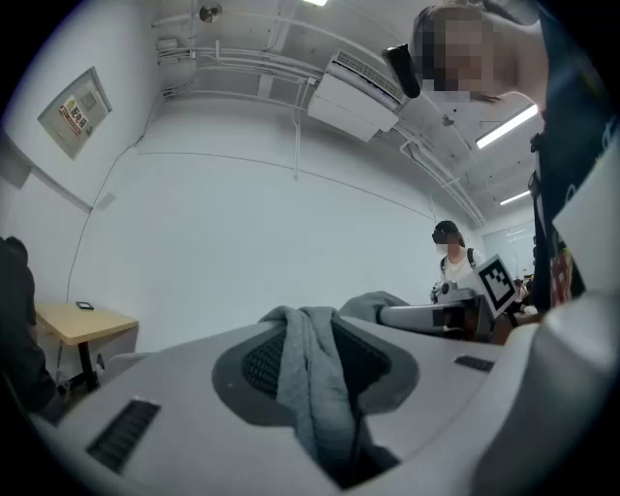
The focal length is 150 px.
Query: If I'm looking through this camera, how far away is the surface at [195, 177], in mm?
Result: 917 mm.
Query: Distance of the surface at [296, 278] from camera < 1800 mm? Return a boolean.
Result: True
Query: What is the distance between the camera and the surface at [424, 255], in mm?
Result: 1675 mm.
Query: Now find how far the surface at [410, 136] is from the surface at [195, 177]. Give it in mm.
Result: 2351 mm.
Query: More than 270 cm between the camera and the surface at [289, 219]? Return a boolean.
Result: False
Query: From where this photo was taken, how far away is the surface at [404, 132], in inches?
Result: 51.3 in.
